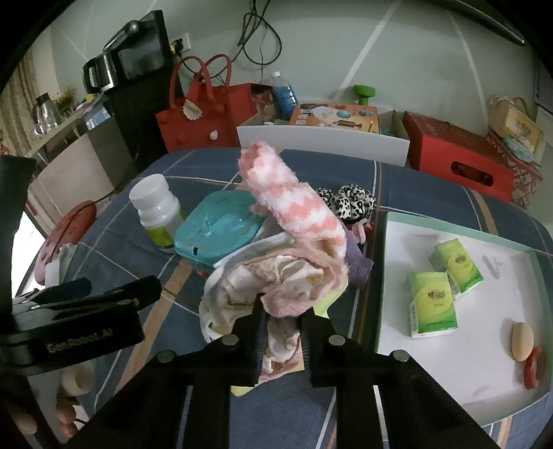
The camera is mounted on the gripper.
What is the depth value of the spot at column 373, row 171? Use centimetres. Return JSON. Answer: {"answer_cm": 34.6}
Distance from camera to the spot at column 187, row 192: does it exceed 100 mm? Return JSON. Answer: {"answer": true}
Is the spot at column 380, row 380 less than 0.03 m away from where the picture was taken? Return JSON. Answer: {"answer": false}
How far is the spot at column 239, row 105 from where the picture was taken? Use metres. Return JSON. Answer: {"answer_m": 0.469}
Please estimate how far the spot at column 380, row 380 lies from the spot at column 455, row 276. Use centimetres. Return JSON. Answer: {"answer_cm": 18.5}
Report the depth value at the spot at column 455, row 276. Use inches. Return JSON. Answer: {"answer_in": 6.6}
